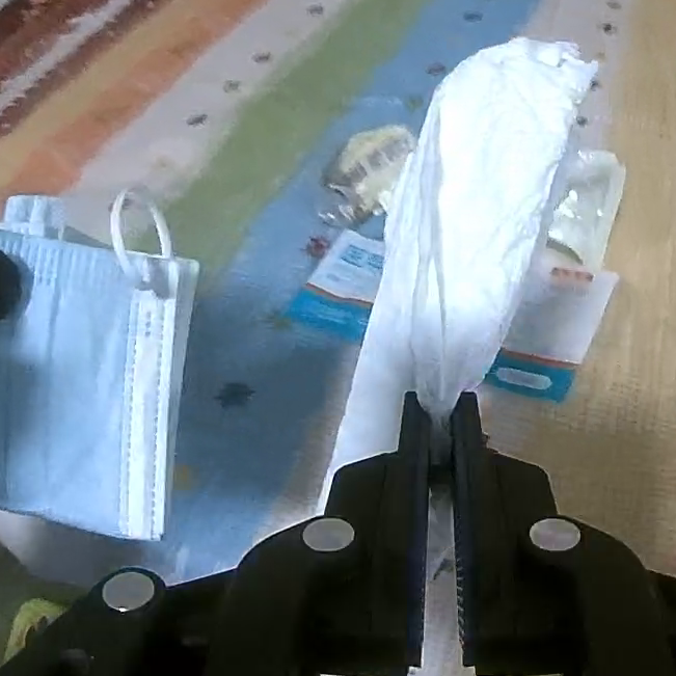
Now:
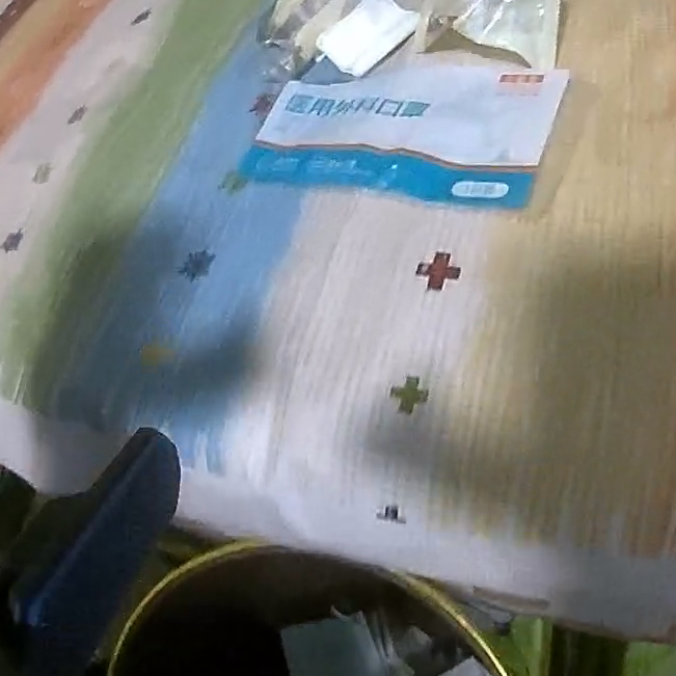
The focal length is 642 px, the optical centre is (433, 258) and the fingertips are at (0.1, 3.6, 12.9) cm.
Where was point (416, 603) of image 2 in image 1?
out of view
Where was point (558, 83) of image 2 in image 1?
[605, 285]
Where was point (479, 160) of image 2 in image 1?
[524, 349]
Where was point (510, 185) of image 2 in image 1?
[552, 380]
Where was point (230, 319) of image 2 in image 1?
[263, 459]
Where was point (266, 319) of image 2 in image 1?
[299, 466]
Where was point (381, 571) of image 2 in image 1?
out of view
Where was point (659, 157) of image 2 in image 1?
out of view
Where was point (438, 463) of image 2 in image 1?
[454, 628]
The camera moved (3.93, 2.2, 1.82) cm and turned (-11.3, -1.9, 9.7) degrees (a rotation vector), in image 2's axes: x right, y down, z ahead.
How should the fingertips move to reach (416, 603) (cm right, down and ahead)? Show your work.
In image 1: out of view, so can't triangulate
Depth ≈ 27.9 cm
Right of the camera ≈ -0.8 cm
Down from the camera ≈ 16.8 cm
From the fingertips = (right, down, depth) − fingertips = (-0.8, 16.8, 27.9) − (0.1, 3.6, 12.9) = (-0.9, 13.2, 15.0) cm
Is that point where the fingertips would close? no
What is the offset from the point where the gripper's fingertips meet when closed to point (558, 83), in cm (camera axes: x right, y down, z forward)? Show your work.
In image 1: (605, 285)
Lens distortion: small
With the camera's turn undone = (605, 285) rotated by (11.3, 1.9, -9.7) degrees = (622, 126)
Disparity in x = 622 − 558 = 64 px
Pixels from centre = 622 − 433 = 189 px
Depth = (focal length × move right − pixels from centre × move ahead) ÷ disparity = (642 × 3.93 − 189 × 1.82) ÷ 64 = (2523.06 − 343.98) ÷ 64 = 2179.08 ÷ 64 = 34.0 cm
Right of the camera ≈ 6.9 cm
Down from the camera ≈ -9.7 cm
From the fingertips = (right, down, depth) − fingertips = (6.9, -9.7, 34.0) − (0.1, 3.6, 12.9) = (6.8, -13.3, 21.1) cm
Is that point where the fingertips would close? no
